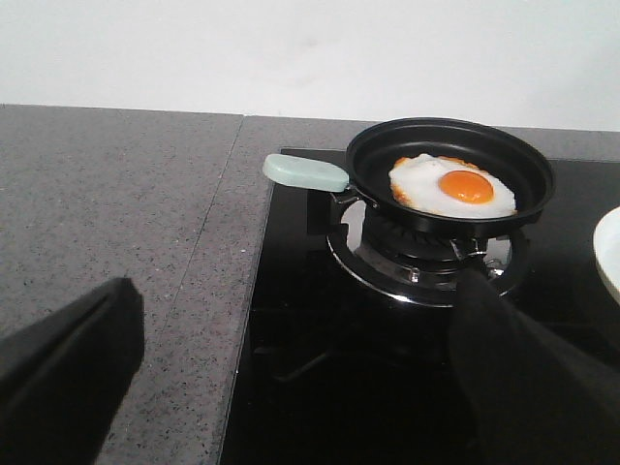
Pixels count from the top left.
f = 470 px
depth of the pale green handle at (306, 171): 32 centimetres.
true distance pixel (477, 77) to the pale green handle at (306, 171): 41 centimetres.
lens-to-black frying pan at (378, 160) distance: 44 centimetres.
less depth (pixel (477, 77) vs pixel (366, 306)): Pixel (366, 306).
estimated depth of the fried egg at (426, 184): 39 centimetres.
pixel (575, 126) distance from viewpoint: 67 centimetres.
